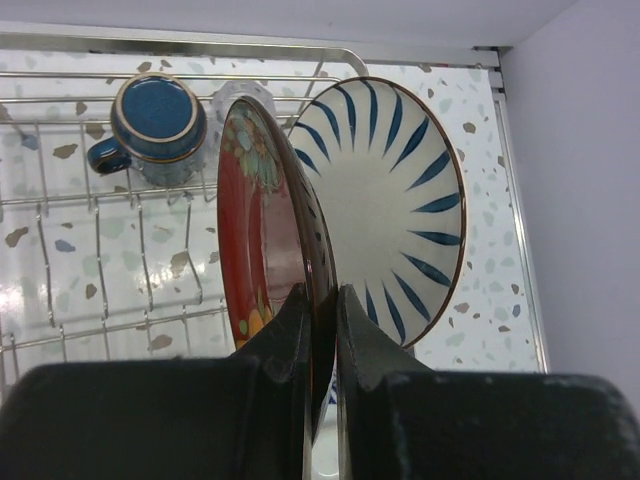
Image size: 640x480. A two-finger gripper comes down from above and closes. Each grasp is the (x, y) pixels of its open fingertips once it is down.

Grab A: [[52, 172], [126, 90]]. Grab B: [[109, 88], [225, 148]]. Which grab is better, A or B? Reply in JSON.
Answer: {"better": "B", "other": "finger_hits_object"}

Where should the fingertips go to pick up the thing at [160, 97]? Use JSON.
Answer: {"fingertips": [[118, 174], [196, 86]]}

